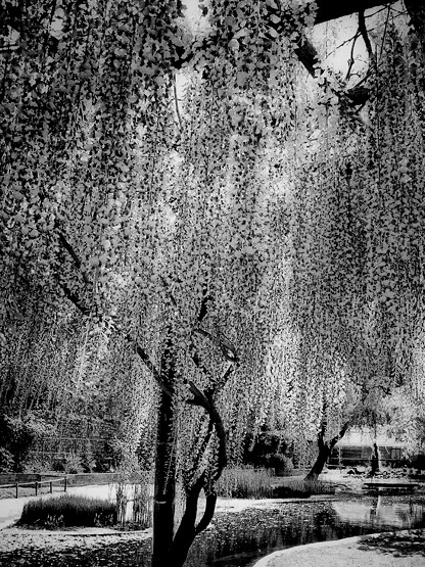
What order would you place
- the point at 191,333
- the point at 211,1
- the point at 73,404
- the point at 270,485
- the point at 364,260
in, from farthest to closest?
the point at 270,485
the point at 73,404
the point at 191,333
the point at 364,260
the point at 211,1

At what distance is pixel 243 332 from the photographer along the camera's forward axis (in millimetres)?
4926

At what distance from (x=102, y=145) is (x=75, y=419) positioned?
1276cm

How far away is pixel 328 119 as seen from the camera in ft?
13.9

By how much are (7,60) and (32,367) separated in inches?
175

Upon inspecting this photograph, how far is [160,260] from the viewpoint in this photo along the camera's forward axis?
502 centimetres

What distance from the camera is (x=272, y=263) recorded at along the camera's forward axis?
5072 mm

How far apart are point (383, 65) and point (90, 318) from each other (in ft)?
8.60

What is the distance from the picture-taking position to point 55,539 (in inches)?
352

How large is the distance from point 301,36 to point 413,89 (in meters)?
0.77

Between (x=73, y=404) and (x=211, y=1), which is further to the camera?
(x=73, y=404)

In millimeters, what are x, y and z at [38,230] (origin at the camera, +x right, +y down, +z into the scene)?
(-1027, -313, 3229)

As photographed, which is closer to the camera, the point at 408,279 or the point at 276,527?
the point at 408,279

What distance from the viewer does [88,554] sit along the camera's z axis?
8090 millimetres

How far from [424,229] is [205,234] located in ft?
5.15

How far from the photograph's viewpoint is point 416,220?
3454 mm

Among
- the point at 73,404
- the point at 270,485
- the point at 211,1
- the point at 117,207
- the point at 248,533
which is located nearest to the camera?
the point at 211,1

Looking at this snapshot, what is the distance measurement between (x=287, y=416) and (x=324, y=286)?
20.6 ft

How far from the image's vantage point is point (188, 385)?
17.0 ft

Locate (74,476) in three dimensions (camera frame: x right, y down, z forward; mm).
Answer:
(-3622, 5053, 14255)

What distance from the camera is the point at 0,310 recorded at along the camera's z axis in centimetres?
363

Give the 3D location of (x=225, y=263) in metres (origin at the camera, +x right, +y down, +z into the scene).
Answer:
(0.11, -0.17, 4.67)

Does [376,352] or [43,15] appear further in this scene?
[376,352]
